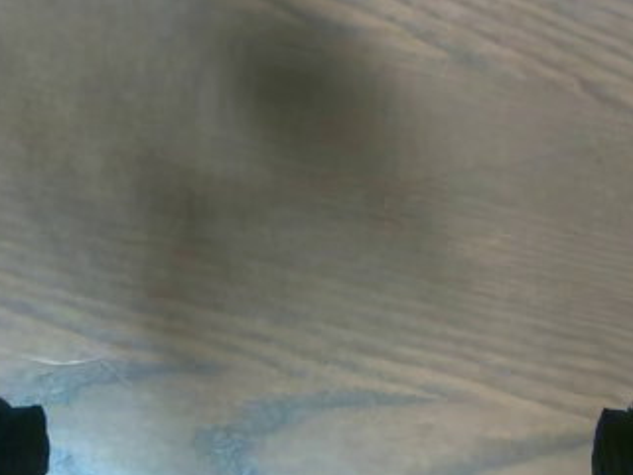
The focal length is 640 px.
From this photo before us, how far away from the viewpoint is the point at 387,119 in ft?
1.10

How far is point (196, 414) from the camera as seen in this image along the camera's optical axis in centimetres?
28.8

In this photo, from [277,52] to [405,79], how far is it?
0.232 ft

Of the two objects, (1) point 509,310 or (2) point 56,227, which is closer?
(2) point 56,227

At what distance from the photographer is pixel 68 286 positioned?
28.7cm

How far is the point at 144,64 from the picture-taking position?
315 mm

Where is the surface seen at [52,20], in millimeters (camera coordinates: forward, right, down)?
(309, -129, -106)

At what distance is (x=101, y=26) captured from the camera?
1.030 feet

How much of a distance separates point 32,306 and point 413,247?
18.0 centimetres

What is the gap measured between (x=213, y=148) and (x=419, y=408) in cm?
16.0

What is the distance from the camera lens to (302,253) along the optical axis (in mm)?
313

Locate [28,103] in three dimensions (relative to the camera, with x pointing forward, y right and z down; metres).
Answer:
(0.299, -0.135, -0.063)

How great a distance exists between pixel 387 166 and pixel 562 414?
0.15 meters

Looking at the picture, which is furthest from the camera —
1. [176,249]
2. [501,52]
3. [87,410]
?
[501,52]

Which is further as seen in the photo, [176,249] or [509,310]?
[509,310]

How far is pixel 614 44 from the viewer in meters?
0.38

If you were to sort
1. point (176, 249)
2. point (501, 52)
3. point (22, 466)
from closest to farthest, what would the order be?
1. point (22, 466)
2. point (176, 249)
3. point (501, 52)

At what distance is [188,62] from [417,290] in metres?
0.16

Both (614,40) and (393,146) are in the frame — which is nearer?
(393,146)

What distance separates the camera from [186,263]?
300 millimetres

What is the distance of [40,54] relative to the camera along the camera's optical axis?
30.5 centimetres

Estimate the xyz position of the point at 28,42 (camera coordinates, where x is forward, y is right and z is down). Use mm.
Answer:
(305, -138, -94)

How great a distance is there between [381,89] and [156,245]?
14.2 cm
